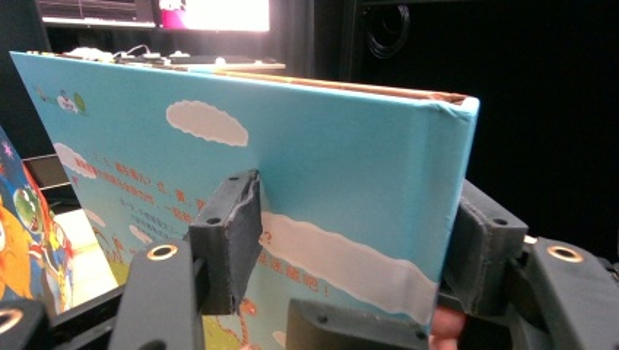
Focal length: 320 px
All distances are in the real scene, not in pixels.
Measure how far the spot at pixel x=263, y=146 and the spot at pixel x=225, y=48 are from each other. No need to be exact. 214 cm
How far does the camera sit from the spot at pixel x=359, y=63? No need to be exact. 160 cm
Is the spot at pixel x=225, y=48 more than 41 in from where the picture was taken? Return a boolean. true
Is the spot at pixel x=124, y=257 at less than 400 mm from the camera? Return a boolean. true
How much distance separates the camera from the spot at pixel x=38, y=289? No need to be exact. 27 cm
